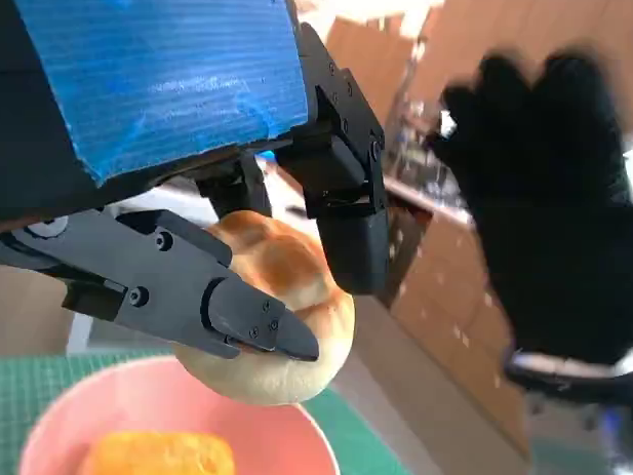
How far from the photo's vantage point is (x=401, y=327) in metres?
3.08

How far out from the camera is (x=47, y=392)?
1.223ft

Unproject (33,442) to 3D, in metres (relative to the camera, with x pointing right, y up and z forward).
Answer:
(-0.155, -0.112, 0.217)

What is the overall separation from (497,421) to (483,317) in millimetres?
598

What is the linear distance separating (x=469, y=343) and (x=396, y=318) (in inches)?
26.90

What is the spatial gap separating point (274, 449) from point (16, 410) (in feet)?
0.74

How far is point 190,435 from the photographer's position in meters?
0.30

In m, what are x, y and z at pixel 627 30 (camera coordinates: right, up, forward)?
(1.590, 1.060, 2.051)

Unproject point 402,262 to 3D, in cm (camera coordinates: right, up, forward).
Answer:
(67.7, -19.4, 316.2)

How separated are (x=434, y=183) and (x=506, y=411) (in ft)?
5.28

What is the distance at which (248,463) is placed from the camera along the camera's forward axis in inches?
13.03

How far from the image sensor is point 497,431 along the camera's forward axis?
2.27 m

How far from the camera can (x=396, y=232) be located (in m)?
3.27

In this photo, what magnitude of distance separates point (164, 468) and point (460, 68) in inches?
128.11

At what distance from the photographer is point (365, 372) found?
2389 mm

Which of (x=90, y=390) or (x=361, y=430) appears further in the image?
(x=361, y=430)

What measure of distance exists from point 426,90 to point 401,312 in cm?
178.3

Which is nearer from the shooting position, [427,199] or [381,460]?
[381,460]

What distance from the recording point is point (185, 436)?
29.9 cm

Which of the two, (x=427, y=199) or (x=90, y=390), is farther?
(x=427, y=199)

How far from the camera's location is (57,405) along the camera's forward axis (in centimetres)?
24.7

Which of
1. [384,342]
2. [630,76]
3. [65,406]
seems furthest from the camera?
[384,342]

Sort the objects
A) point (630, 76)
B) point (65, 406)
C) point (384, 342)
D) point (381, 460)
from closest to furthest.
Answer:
point (65, 406), point (381, 460), point (630, 76), point (384, 342)
